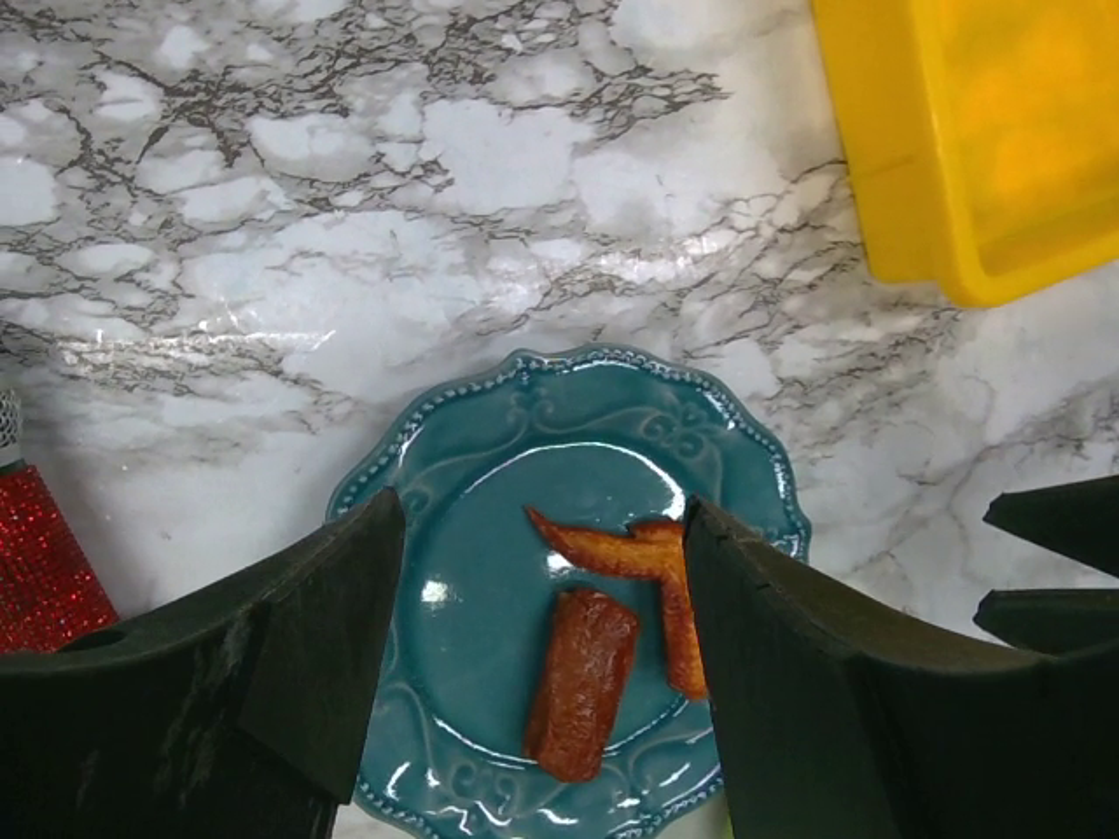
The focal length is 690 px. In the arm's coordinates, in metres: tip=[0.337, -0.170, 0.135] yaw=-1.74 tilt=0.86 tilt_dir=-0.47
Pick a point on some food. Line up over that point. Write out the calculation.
Food: pixel (591, 647)
Going straight down, the gripper lands at: (454, 463)
Error right in the image ≈ 0.050 m
Error up in the image ≈ -0.073 m
Image right, in the arm's axes = (cos(yaw), sin(yaw)) = (cos(-1.74), sin(-1.74)) = (-0.168, -0.986)
Image up, in the arm's axes = (-sin(yaw), cos(yaw)) = (0.986, -0.168)
Move = error right · image right + error up · image up = 0.050 · (-0.168, -0.986) + (-0.073) · (0.986, -0.168) = (-0.080, -0.037) m
New position = tip + move = (0.337, -0.170) + (-0.080, -0.037) = (0.257, -0.207) m
Distance to move = √((-0.080)² + (-0.037)²) = 0.088 m
Already lined up (within 0.02 m)? 0.088 ≥ 0.02, so no
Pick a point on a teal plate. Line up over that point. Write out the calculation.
Teal plate: pixel (597, 436)
Going straight down, the gripper lands at: (454, 463)
Error right in the image ≈ 0.057 m
Error up in the image ≈ 0.008 m
Image right, in the arm's axes = (cos(yaw), sin(yaw)) = (cos(-1.74), sin(-1.74)) = (-0.168, -0.986)
Image up, in the arm's axes = (-sin(yaw), cos(yaw)) = (0.986, -0.168)
Move = error right · image right + error up · image up = 0.057 · (-0.168, -0.986) + 0.008 · (0.986, -0.168) = (-0.002, -0.058) m
New position = tip + move = (0.337, -0.170) + (-0.002, -0.058) = (0.335, -0.228) m
Distance to move = √((-0.002)² + (-0.058)²) = 0.058 m
Already lined up (within 0.02 m)? 0.058 ≥ 0.02, so no
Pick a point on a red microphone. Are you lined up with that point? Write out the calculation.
Red microphone: pixel (53, 595)
Going straight down, the gripper lands at: (454, 463)
Error right in the image ≈ -0.120 m
Error up in the image ≈ -0.034 m
Image right, in the arm's axes = (cos(yaw), sin(yaw)) = (cos(-1.74), sin(-1.74)) = (-0.168, -0.986)
Image up, in the arm's axes = (-sin(yaw), cos(yaw)) = (0.986, -0.168)
Move = error right · image right + error up · image up = -0.120 · (-0.168, -0.986) + (-0.034) · (0.986, -0.168) = (-0.013, 0.124) m
New position = tip + move = (0.337, -0.170) + (-0.013, 0.124) = (0.324, -0.046) m
Distance to move = √((-0.013)² + 0.124²) = 0.125 m
Lined up (within 0.02 m)? 0.125 ≥ 0.02, so no
